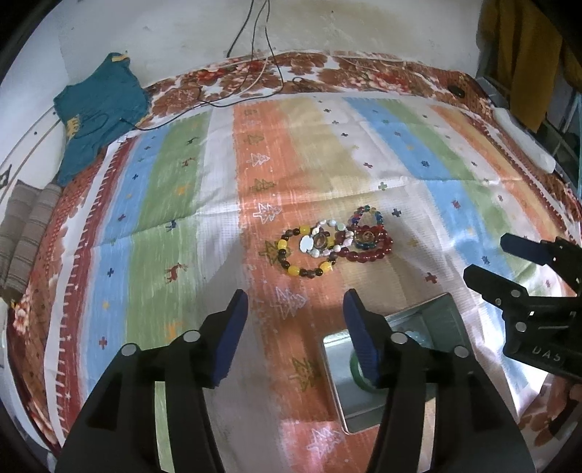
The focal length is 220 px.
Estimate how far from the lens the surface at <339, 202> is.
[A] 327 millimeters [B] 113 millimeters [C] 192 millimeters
A
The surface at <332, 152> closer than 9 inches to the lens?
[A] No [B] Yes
A
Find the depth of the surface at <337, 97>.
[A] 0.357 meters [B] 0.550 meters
B
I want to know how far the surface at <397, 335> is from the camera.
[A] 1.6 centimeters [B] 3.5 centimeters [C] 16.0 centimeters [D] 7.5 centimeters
D
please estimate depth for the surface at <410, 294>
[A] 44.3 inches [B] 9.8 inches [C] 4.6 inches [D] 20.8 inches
B
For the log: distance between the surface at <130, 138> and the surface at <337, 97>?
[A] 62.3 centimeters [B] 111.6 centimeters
A
